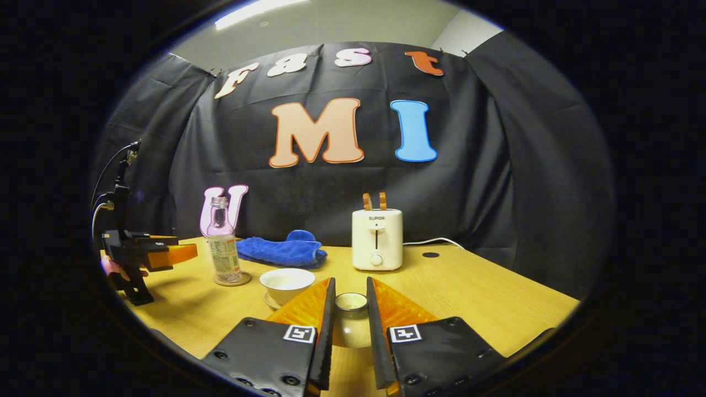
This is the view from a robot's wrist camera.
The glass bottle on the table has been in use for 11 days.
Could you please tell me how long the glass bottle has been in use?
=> The glass bottle has been in use for 11 days.
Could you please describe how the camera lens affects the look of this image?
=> The image has a strong fisheye look, with a curved, rounded view and black corners.
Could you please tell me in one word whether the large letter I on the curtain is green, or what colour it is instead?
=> Blue
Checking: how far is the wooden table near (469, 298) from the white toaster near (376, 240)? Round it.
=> Around 26 centimetres.
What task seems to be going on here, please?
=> The gripper seems to be grasping or placing a small cup-like object on the table.
